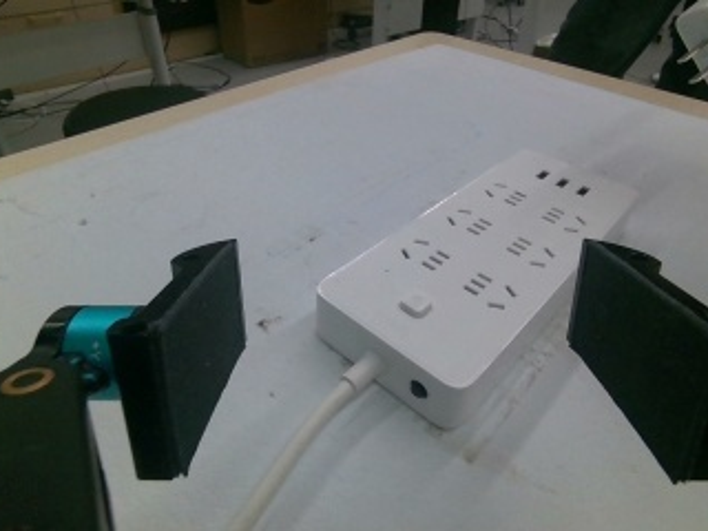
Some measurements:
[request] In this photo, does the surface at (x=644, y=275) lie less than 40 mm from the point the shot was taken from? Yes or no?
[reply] no
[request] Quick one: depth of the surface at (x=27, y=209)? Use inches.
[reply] 12.8 in
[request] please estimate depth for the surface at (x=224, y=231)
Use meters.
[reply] 0.312 m
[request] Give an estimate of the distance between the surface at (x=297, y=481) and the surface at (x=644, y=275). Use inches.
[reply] 6.0 in
